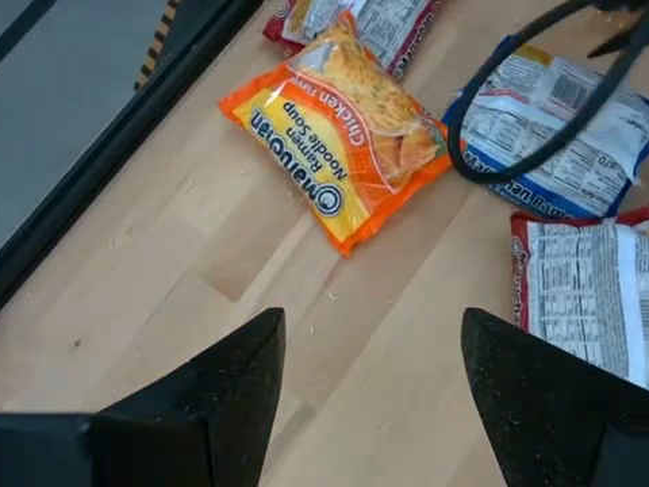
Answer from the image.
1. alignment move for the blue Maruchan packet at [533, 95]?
5.5 inches right, 2.0 inches up
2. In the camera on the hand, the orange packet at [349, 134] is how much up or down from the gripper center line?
1.0 inches up
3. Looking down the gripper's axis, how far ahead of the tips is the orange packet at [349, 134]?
8.5 inches
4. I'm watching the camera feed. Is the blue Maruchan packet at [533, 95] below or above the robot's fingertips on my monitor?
above
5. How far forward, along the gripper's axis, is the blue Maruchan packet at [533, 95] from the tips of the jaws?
9.7 inches
